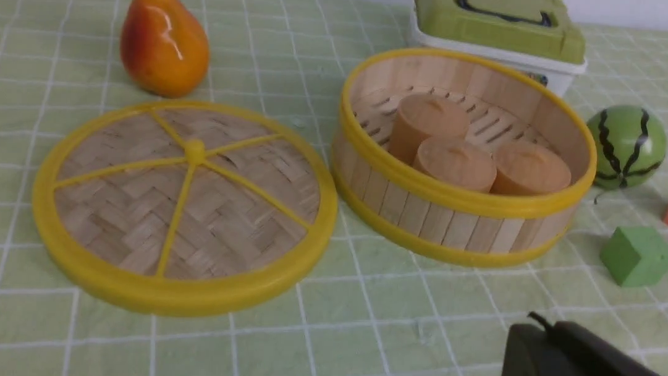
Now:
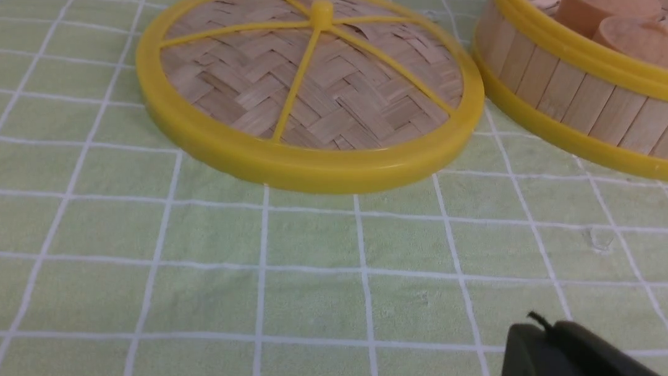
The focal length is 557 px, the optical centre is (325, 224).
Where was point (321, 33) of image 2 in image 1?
[195, 168]
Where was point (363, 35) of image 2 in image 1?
[232, 164]
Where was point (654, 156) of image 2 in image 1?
[468, 251]
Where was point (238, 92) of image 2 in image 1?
[124, 232]
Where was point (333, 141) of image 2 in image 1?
[208, 270]
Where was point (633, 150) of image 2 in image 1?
[452, 247]
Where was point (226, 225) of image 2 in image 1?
[119, 359]
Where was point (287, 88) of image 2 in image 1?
[167, 225]
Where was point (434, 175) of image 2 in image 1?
[297, 285]
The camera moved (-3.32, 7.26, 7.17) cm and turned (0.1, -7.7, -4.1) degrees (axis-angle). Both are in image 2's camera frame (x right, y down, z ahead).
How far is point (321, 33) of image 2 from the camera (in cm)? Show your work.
Match in image 1: (195, 168)
Lens distortion: small
Corrected for the turn = (195, 168) rotated by (-0.1, 7.7, 4.1) degrees = (276, 164)
Disparity in y = 164 - 33 = 131 px
Pixels from centre = 164 - 224 = -60 px
Depth = (focal length × move down - pixels from centre × move ahead) / disparity = (557 × 7.26 - (-60) × 7.17) / 131 = (4043.82 - (-430.2)) / 131 = 4474.02 / 131 = 34.2 cm
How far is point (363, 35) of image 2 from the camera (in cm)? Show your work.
Match in image 1: (232, 164)
Lens distortion: small
Corrected for the turn = (232, 164) rotated by (-0.1, 7.7, 4.1) degrees = (312, 162)
Disparity in y = 162 - 35 = 127 px
Pixels from centre = 162 - 224 = -62 px
Depth = (focal length × move down - pixels from centre × move ahead) / disparity = (557 × 7.26 - (-62) × 7.17) / 127 = (4043.82 - (-444.54)) / 127 = 4488.36 / 127 = 35.3 cm
